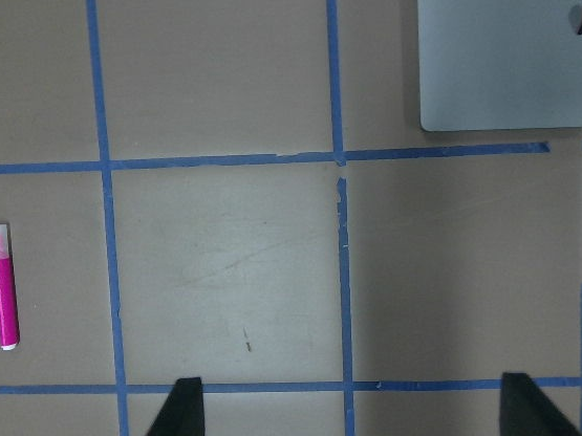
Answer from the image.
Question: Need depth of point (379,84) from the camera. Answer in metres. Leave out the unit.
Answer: 0.473

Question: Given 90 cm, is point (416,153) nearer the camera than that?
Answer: Yes.

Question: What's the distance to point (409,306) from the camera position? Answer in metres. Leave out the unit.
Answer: 0.493

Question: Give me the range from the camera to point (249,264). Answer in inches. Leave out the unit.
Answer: 19.8

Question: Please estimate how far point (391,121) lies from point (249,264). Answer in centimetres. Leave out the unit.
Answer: 20.4

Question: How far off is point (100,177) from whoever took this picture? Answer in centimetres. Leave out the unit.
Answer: 50.8

